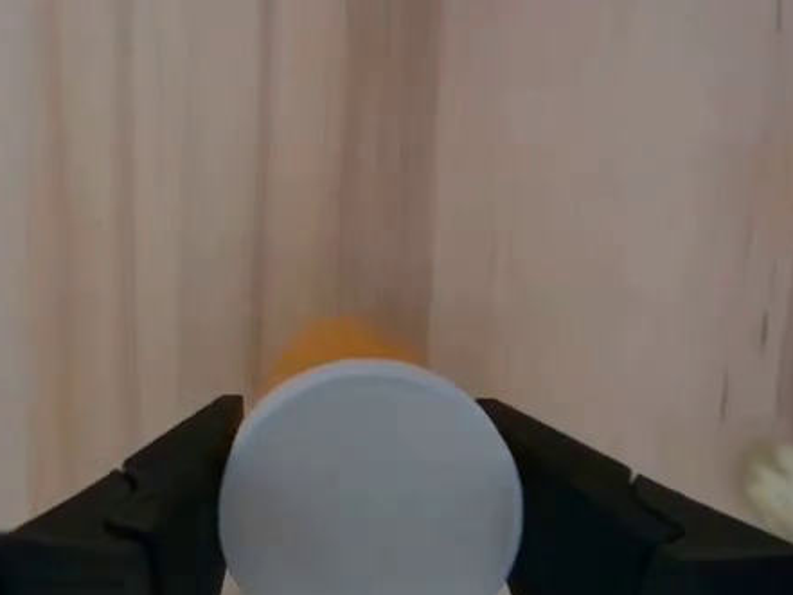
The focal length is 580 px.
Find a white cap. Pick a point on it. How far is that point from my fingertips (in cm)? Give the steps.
Where the fingertips would meet: pixel (369, 431), depth ≈ 11.0 cm
White cap: pixel (373, 497), depth ≈ 8.1 cm
Forward = object depth - fingertip depth = 8.1 - 11.0 = -2.9 cm
Right of the fingertips ≈ -0.2 cm
Down from the fingertips ≈ 0.4 cm
Distance = √(forward² + right² + down²) = √((-2.9)² + (-0.2)² + 0.4²) = 2.9 cm
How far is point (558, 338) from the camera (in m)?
0.169
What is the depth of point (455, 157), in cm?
16.5
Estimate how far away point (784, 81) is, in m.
0.164
